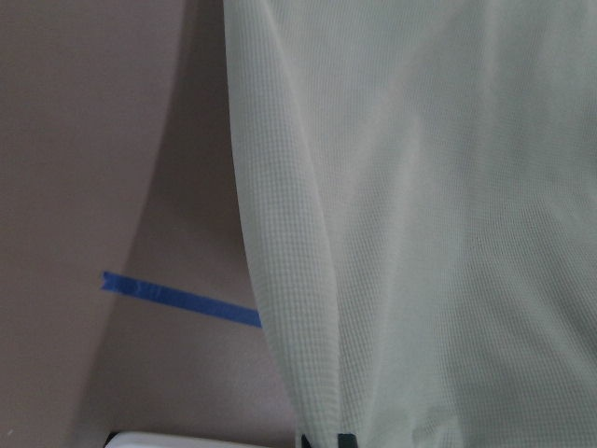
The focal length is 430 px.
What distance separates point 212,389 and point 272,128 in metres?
0.163

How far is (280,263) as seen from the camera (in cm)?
16.8

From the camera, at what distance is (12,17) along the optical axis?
0.673 ft

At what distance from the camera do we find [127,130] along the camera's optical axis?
0.228 metres

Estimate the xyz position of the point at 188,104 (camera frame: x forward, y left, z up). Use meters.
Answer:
(0.236, 0.060, 0.067)

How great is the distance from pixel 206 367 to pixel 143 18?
7.68 inches

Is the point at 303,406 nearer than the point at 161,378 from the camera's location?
Yes

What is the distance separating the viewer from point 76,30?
21.5 centimetres

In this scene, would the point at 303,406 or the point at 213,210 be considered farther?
the point at 213,210

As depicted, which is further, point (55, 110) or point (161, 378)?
point (161, 378)

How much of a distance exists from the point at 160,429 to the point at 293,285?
0.489ft

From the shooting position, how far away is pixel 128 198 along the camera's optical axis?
0.232 metres

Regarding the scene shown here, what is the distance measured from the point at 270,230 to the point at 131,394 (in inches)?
5.63

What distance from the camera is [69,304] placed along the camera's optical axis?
0.227 metres

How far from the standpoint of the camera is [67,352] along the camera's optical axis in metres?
0.230

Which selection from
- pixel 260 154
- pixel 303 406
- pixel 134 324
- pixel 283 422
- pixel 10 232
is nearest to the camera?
pixel 303 406

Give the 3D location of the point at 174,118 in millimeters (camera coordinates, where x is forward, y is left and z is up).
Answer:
(235, 67, 59)

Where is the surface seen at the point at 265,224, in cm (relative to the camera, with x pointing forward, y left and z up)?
(17.3, 1.3, 0.1)

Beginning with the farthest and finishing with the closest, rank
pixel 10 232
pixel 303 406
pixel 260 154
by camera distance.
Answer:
pixel 10 232
pixel 260 154
pixel 303 406

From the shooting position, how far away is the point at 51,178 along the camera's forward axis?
218 millimetres

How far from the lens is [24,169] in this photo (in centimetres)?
21.4

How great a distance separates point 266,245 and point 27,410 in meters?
0.167
